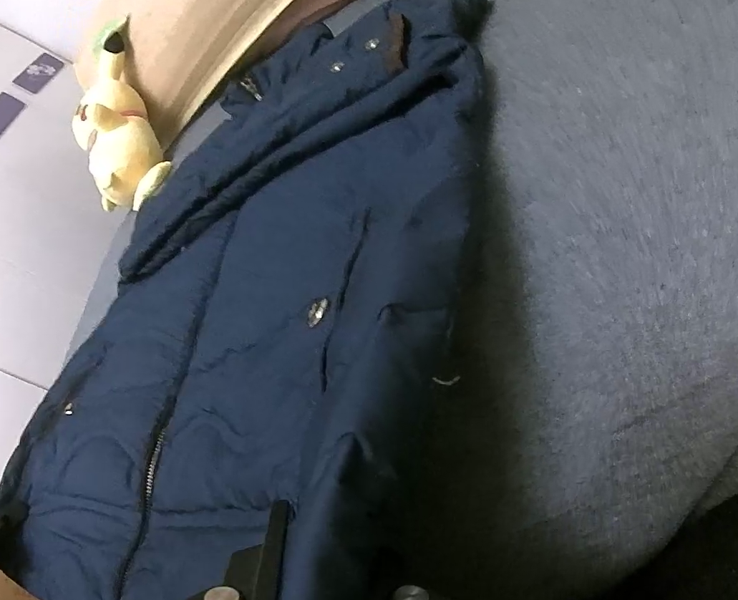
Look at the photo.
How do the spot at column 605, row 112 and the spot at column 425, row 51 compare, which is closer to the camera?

the spot at column 605, row 112

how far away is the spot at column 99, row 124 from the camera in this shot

around 67.6 centimetres

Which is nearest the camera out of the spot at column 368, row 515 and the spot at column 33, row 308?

the spot at column 368, row 515

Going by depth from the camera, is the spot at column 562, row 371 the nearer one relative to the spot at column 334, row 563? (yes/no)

no

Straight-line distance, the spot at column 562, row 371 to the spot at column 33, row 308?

around 155.7 centimetres

